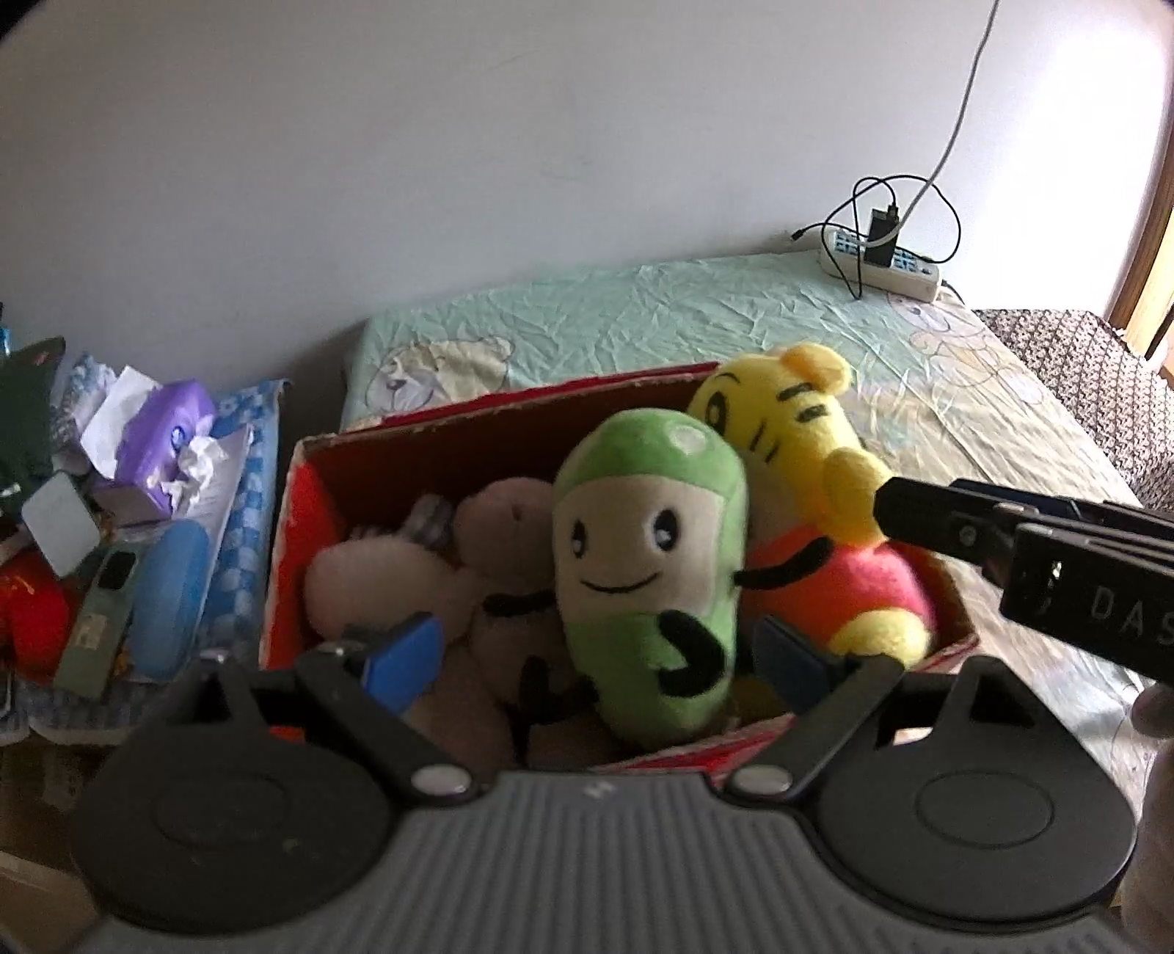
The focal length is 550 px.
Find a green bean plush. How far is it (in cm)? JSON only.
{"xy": [650, 558], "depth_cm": 18.2}
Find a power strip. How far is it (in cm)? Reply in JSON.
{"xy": [906, 282], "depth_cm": 58.4}
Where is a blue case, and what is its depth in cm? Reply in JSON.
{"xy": [169, 595], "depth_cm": 32.5}
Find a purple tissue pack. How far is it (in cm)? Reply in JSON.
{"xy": [166, 441], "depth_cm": 40.8}
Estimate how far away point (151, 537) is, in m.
0.388
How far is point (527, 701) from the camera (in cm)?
20.2
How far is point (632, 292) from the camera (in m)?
0.601
